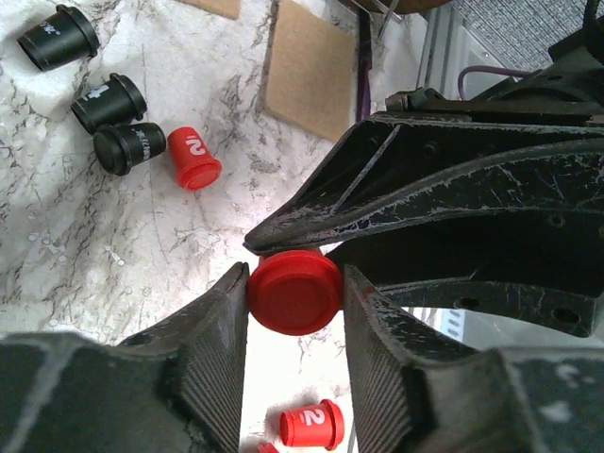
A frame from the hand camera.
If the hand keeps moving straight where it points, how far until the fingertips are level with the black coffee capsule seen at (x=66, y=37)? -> 18.1 cm
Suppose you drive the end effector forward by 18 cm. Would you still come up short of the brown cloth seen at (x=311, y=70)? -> Yep
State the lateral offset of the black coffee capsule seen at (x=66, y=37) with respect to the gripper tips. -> Left 15.6 cm
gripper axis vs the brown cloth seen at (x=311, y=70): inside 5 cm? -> Nope
